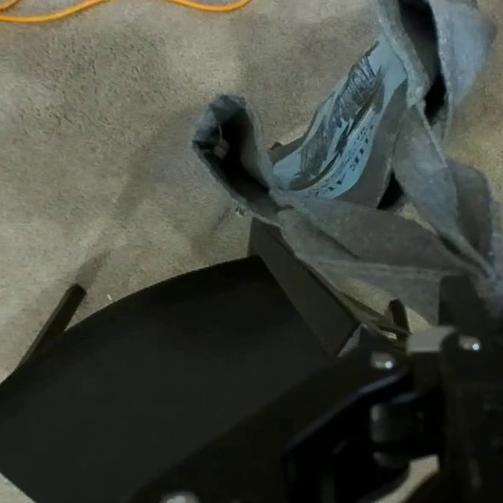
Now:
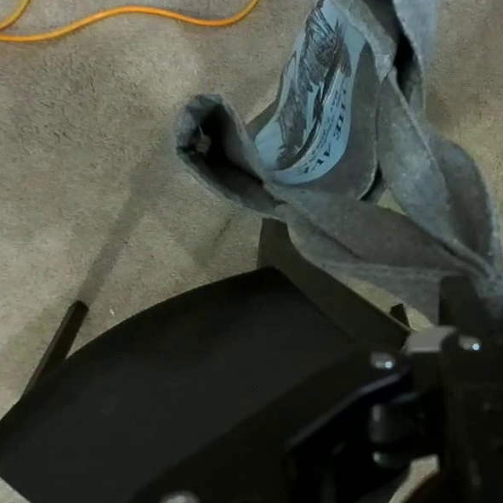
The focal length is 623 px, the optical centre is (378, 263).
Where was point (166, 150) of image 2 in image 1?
[166, 136]
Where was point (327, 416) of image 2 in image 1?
on the gripper
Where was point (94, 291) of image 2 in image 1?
[92, 275]
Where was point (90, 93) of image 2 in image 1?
[91, 76]
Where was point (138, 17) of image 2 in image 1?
[141, 0]
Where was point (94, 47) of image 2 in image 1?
[97, 29]
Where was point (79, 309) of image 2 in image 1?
[76, 293]
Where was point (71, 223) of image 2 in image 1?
[71, 206]
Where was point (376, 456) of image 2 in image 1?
on the gripper
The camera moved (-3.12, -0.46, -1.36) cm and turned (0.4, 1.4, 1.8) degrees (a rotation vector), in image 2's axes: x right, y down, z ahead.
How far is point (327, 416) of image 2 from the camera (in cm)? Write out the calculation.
Same point in image 1: it moves with the camera, so can't triangulate
Estimated depth ≈ 10.3 cm
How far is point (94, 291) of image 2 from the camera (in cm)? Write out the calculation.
Same point in image 1: (92, 275)
Lens distortion: small
Corrected for the turn = (92, 275) rotated by (-0.4, -1.4, -1.8) degrees = (74, 289)
Disparity in x = 74 − 94 = -20 px
Pixels from centre = 74 − 378 = -304 px
Depth = (focal length × move right − pixels from centre × move ahead) / disparity = (623 × (-3.12) − (-304) × (-1.36)) / (-20) = (-1943.76 − 413.44) / (-20) = -2357.2 / (-20) = 117.9 cm
